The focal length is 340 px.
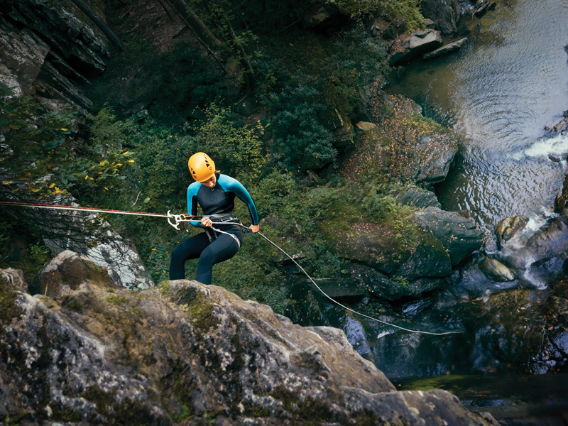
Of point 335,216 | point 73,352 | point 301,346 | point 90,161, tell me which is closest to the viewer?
point 73,352

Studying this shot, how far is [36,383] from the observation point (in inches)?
83.2

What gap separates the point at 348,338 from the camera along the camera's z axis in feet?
22.5

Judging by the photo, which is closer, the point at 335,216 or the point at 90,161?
the point at 90,161

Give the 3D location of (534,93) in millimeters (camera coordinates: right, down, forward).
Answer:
(8057, -3852, 10938)

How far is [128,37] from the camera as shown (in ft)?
38.8

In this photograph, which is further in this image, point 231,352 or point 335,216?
point 335,216

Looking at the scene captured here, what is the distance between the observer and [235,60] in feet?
34.2

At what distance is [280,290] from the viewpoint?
734 centimetres

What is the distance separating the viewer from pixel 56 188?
395 cm

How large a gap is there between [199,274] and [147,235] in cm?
448

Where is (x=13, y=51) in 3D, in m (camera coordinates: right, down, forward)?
(-6.81, -4.07, 8.56)

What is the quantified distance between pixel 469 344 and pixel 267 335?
588 centimetres

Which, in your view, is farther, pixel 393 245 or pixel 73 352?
pixel 393 245

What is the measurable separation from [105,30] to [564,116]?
579 inches

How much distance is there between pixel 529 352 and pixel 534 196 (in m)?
4.84

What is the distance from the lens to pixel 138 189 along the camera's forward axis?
898 centimetres

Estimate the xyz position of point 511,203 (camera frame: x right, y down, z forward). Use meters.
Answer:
(6.33, -0.27, 9.45)

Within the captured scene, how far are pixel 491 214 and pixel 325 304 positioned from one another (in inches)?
224

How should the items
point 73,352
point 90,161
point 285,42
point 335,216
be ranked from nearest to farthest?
point 73,352 < point 90,161 < point 335,216 < point 285,42

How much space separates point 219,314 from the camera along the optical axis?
109 inches

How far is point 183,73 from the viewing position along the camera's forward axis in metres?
10.6

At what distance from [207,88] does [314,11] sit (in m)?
4.41
